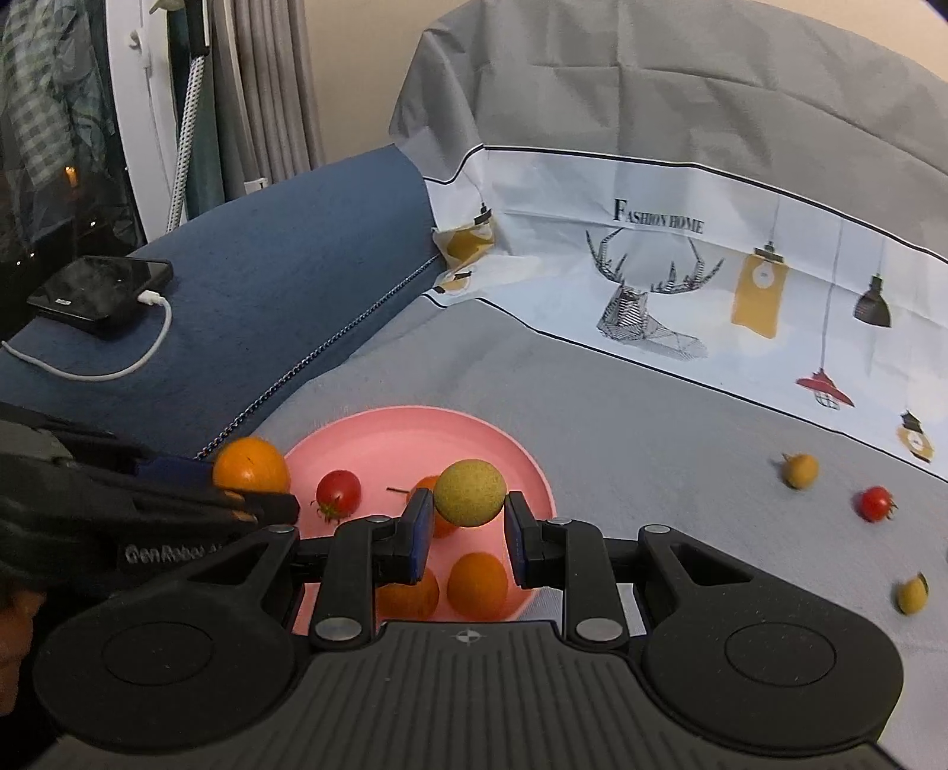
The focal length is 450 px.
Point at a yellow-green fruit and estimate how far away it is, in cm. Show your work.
Pixel: (471, 484)
Edges: (471, 459), (471, 527)
Apparent size = 527 - 459 = 68 px
Actual size ≈ 2.3 cm
Depth = focal length * actual size / apparent size = 450 * 2.3 / 68 = 15.2 cm
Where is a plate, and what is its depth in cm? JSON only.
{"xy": [403, 438], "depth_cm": 34.0}
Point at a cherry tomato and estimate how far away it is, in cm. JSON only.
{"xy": [338, 491], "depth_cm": 28.4}
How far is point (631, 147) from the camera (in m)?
0.462
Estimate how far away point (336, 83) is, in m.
0.775
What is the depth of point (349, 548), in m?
0.082
